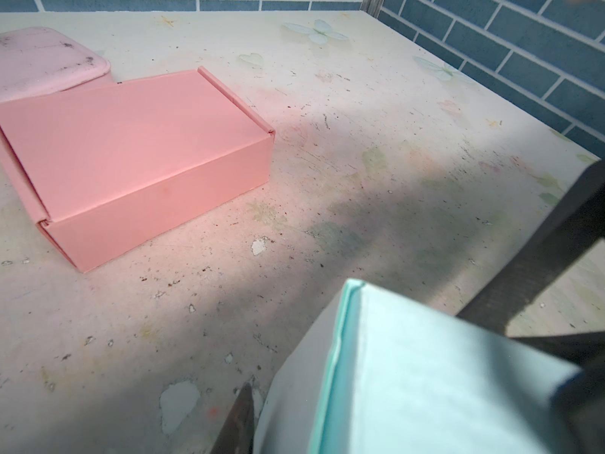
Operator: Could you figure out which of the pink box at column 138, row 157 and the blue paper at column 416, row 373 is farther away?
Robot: pink box
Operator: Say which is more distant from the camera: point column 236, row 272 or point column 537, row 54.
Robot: point column 537, row 54
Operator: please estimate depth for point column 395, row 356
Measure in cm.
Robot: 6.3
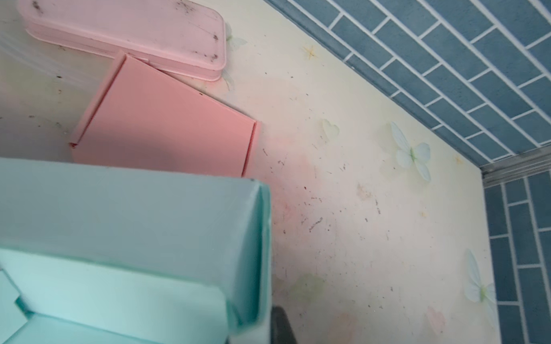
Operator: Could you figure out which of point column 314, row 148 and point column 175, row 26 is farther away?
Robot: point column 314, row 148
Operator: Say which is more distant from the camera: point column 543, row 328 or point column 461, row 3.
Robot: point column 543, row 328
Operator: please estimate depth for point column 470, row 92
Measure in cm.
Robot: 53.3
